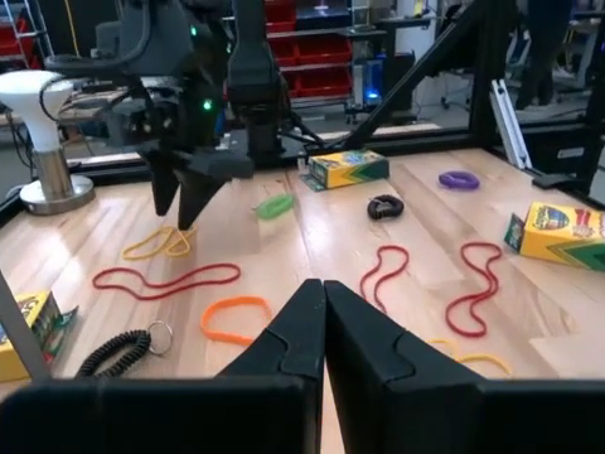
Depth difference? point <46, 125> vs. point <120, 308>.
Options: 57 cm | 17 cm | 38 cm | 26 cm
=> 17 cm
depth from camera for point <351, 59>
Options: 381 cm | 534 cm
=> 381 cm
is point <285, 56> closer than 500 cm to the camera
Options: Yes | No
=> Yes
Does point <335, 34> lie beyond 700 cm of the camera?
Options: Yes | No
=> No
